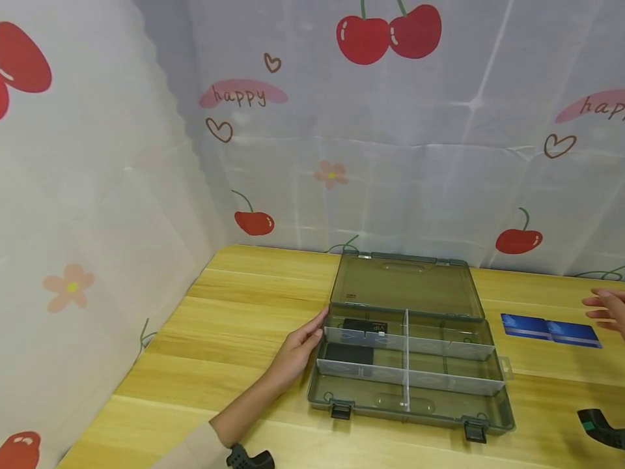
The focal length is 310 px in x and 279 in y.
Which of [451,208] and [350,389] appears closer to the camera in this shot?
[350,389]

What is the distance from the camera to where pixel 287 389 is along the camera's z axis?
1.690 feet

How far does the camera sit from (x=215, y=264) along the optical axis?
0.781m

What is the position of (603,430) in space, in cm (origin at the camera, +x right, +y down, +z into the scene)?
(35.3, 26.6, 34.1)

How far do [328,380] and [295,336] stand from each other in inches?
3.82

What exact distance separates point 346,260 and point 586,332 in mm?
509

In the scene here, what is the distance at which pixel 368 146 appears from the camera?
562 mm

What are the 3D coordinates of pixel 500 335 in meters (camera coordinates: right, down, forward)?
(0.358, 0.215, 0.557)

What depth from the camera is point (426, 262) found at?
0.731m

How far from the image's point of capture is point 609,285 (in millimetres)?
619

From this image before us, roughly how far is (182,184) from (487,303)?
2.198ft

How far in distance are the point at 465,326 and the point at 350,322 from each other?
0.729 ft

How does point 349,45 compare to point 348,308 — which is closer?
point 349,45

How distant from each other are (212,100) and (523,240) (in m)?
0.700

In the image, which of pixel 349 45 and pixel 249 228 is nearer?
pixel 349 45

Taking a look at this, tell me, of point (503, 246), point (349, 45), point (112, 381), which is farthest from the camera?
point (503, 246)

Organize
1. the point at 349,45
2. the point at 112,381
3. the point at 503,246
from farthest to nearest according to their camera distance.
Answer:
the point at 503,246 > the point at 112,381 > the point at 349,45

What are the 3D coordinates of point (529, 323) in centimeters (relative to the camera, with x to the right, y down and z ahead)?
(42.7, 19.5, 57.0)

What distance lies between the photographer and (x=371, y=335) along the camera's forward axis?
55.2 centimetres

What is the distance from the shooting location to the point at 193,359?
57.7 centimetres

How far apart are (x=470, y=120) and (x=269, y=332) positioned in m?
0.557

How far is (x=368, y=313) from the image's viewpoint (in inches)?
23.95

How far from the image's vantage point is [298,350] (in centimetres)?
50.5
